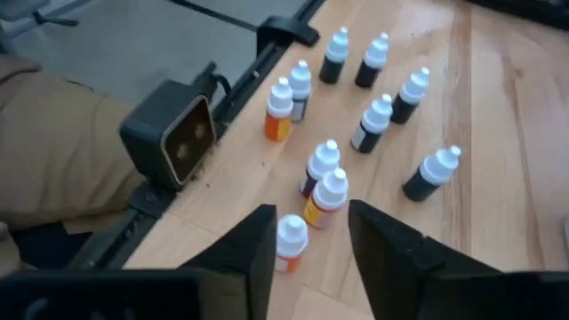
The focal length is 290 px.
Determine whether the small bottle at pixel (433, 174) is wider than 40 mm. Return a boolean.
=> false
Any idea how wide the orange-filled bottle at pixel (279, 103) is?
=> About 17 mm across.
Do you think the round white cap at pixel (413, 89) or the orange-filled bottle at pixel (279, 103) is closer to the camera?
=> The orange-filled bottle is closer.
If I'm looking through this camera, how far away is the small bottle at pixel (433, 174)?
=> 179 mm or so.
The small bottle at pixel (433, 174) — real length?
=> 47 mm, roughly.
